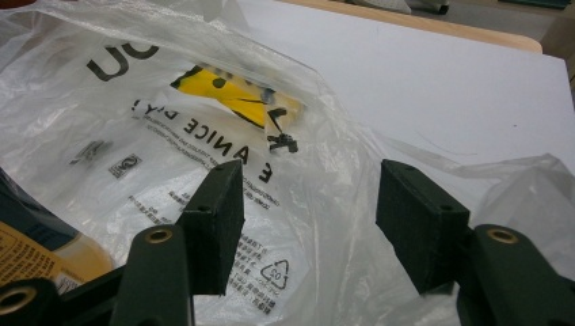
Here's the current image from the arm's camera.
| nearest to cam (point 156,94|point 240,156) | Point 240,156 |
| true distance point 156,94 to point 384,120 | 203 millimeters |
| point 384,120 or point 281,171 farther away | Point 384,120 |
